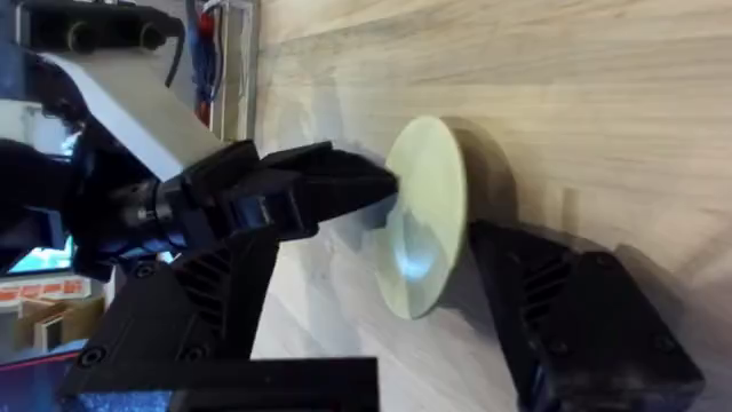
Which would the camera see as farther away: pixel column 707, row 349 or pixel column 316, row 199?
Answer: Pixel column 316, row 199
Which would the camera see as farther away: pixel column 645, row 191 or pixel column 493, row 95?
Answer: Pixel column 493, row 95
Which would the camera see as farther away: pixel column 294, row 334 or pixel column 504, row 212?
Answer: Pixel column 294, row 334
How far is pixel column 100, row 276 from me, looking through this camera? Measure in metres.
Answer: 0.312 metres
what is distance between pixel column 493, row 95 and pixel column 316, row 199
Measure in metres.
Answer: 0.114 metres
